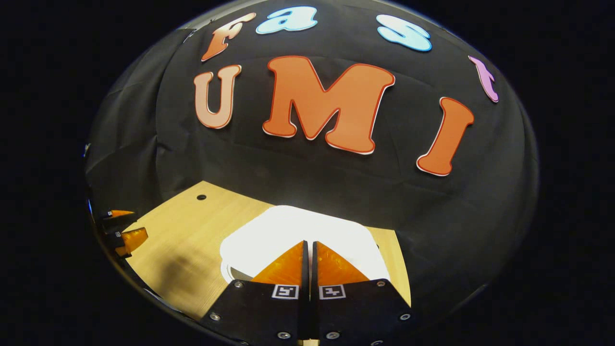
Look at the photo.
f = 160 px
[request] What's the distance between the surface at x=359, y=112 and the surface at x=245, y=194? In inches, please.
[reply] 24.6in
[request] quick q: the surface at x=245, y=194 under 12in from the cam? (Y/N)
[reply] N
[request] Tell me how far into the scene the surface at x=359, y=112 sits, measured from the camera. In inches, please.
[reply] 13.8in
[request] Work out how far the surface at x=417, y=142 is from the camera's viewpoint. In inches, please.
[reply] 13.5in
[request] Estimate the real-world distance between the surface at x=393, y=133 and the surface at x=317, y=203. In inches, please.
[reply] 15.3in
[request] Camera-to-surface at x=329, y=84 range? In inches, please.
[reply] 12.8in
